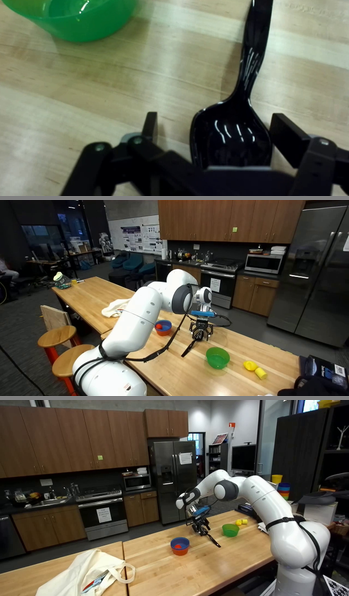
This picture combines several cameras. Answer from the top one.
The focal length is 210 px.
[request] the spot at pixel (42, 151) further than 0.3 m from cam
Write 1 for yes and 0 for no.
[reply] 0
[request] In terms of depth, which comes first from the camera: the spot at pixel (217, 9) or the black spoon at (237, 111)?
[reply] the black spoon at (237, 111)
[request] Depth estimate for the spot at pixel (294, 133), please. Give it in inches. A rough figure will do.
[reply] 5 in
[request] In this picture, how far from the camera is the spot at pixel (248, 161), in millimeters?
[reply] 150 mm
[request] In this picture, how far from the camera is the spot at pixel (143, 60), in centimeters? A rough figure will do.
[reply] 20 cm
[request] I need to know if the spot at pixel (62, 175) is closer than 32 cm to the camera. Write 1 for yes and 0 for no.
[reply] 1
